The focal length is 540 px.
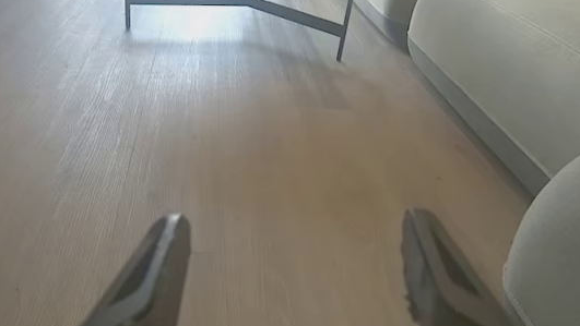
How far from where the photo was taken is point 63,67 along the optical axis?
1.51 m

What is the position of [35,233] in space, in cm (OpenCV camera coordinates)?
(-42.3, 11.7, 89.9)

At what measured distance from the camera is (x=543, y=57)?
111.3cm

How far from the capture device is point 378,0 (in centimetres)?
201.8

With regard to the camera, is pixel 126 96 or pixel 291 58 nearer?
pixel 126 96

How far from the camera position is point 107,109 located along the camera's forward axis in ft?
4.31

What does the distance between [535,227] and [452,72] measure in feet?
2.84

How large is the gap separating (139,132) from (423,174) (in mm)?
655

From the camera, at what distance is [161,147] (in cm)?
118.5

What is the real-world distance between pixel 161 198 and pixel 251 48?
0.92 metres

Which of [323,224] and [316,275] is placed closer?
[316,275]

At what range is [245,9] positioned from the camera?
7.154ft

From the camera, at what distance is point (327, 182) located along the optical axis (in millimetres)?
1141

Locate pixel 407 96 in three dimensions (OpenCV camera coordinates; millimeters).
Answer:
(355, -204, 1608)

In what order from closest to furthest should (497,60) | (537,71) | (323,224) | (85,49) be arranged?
(323,224) < (537,71) < (497,60) < (85,49)

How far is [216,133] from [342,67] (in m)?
0.65

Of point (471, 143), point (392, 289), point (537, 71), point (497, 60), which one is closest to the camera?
point (392, 289)

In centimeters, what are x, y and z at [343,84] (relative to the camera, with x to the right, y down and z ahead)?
(16.1, -24.1, 162.4)

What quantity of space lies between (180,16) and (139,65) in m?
0.52

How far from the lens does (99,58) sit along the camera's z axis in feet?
5.22

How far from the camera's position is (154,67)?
1.58 meters

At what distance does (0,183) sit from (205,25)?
1127mm

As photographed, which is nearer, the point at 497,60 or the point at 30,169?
the point at 30,169
